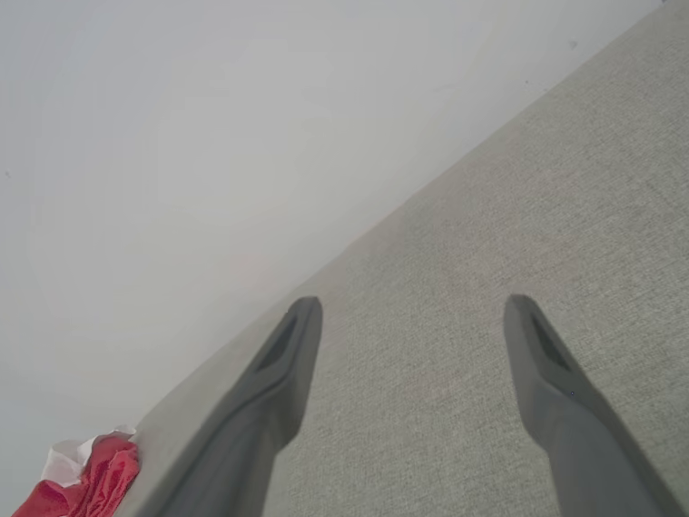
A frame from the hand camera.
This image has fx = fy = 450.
- How far is it from point (x=687, y=492) over to point (x=437, y=4) in centimetres? Round it.
= 51
- whether point (x=687, y=492) is farther from the viewer than point (x=493, y=151)
True or false?
= false
- Check: point (x=329, y=74) nearer than 100 centimetres to camera? True or false?
= true
- I want to know how far point (x=28, y=283) is from the camera. Measure in centimetres. Round it.
= 77
- From the camera's viewpoint, is point (x=437, y=4) closer in than point (x=615, y=97)? True or false?
= false
- what is distance between point (x=615, y=97) and point (x=493, y=151)
Measure in centimetres. Round it.
= 10
